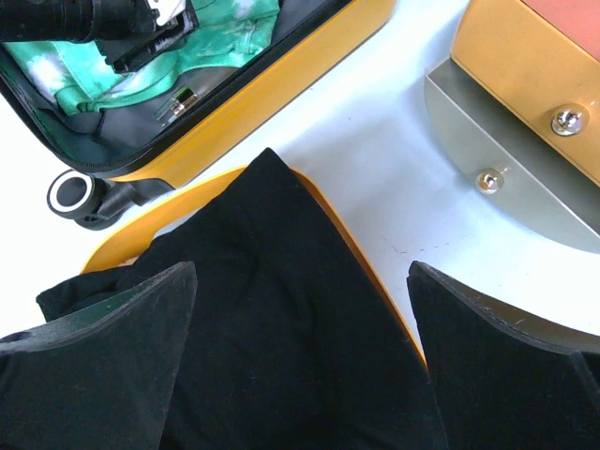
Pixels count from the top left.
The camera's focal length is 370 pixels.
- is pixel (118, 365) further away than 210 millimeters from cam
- no
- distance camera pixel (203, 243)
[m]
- 0.265 meters
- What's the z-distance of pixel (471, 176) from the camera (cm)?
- 36.7 centimeters
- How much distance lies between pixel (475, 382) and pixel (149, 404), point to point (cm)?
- 9.0 centimeters
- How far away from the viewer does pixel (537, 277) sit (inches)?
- 14.3 inches
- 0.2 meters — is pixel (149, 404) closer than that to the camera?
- yes
